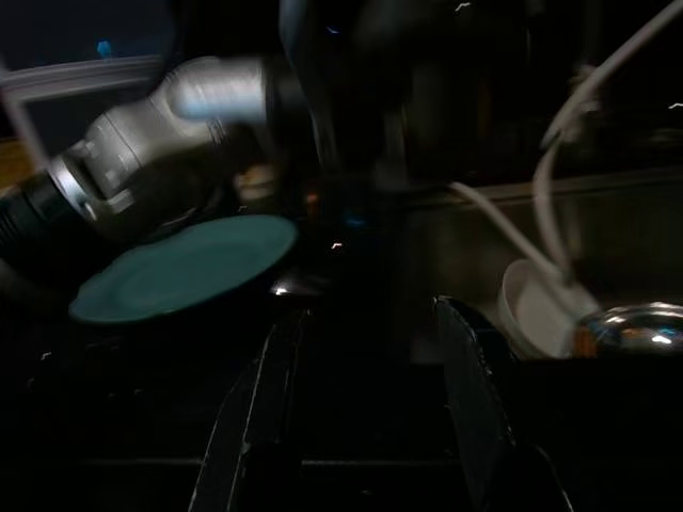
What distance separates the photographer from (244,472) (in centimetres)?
6.3

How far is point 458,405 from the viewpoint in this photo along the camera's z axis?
90mm

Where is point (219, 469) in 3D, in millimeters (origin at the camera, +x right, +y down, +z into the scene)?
(-17, 33, 64)

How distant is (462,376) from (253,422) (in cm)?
4.4

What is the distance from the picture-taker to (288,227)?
0.43m

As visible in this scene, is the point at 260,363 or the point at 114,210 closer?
the point at 260,363

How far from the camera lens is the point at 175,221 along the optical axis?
9.32 inches

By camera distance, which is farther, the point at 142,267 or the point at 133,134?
the point at 142,267

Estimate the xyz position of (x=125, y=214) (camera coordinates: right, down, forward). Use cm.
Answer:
(-10.8, -1.5, 22.2)

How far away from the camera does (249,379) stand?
0.08 meters

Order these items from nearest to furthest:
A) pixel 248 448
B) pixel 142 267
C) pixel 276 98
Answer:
pixel 248 448 < pixel 276 98 < pixel 142 267

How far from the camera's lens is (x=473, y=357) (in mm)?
85

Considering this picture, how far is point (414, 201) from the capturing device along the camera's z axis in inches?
21.83

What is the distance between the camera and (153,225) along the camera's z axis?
232mm

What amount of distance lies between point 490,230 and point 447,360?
469mm

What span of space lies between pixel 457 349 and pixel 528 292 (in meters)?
0.42

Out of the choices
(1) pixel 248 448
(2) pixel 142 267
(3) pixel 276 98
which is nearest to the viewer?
(1) pixel 248 448

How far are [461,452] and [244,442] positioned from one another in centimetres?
4.5

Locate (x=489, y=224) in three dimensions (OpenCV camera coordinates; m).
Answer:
(0.189, -0.025, 0.539)

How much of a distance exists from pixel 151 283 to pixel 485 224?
1.264 feet

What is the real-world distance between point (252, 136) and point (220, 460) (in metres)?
0.17

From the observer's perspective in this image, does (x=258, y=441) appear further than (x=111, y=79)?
No

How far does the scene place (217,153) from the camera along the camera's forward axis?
0.22 meters
